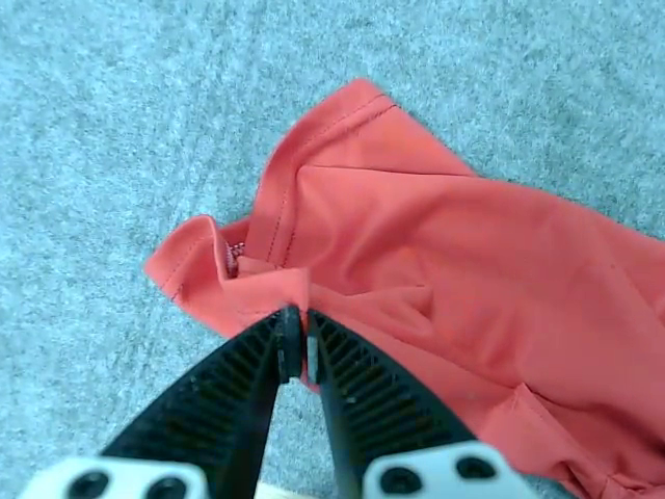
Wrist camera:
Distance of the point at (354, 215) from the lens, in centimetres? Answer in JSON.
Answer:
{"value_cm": 19.9}
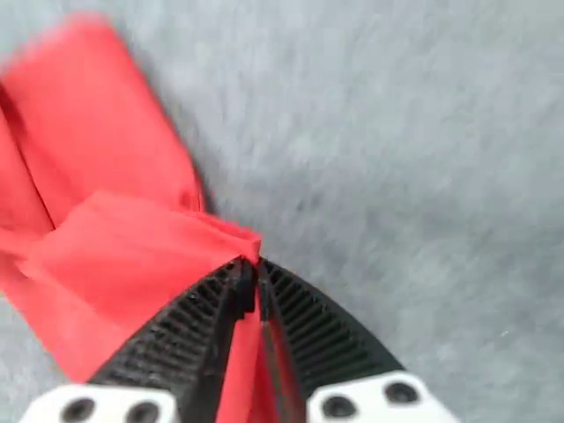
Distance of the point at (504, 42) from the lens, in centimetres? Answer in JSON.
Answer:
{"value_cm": 21.5}
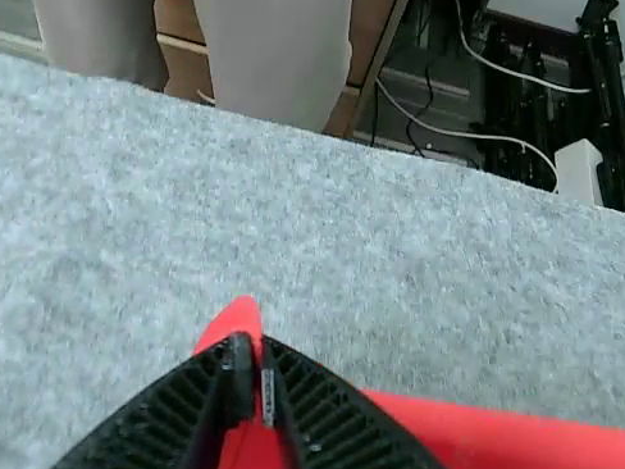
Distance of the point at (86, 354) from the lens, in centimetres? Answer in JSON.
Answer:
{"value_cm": 20.9}
